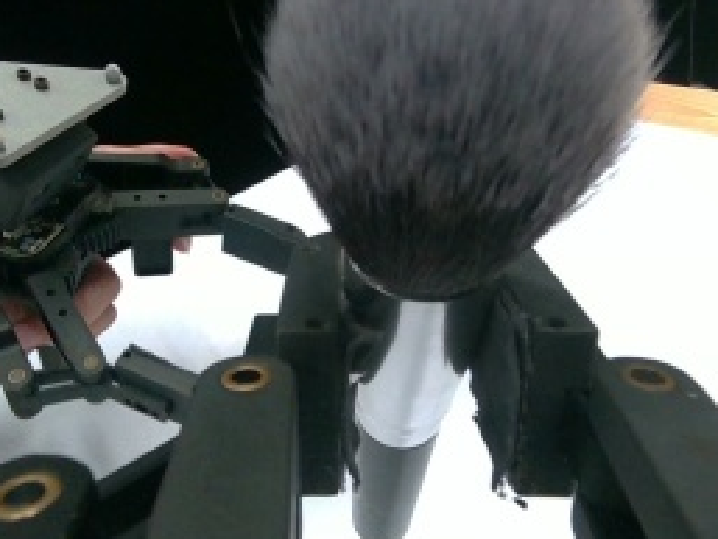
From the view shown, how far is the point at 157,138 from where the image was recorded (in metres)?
1.079

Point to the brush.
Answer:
(459, 90)

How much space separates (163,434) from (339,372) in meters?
0.282

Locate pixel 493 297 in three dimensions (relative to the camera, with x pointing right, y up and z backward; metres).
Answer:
(0.019, -0.004, -0.087)

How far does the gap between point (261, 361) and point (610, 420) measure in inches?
1.62

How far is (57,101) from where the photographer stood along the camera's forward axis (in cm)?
19.2

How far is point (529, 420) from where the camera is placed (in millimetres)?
78

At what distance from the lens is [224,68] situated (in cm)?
109.2

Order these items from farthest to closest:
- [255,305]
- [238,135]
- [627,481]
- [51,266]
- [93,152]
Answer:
[238,135] > [255,305] > [93,152] > [51,266] > [627,481]

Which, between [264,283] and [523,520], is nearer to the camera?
[523,520]

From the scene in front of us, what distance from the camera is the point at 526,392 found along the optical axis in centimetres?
7.7

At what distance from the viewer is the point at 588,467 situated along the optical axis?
0.245 ft

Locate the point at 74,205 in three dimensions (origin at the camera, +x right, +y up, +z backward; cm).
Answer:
(-10.7, 2.4, -22.5)

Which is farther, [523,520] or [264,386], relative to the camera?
[523,520]

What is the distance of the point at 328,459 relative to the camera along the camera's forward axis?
0.080 metres

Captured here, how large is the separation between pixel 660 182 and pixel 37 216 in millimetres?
342

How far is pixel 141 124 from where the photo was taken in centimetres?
105.4

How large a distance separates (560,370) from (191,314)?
36.6 centimetres
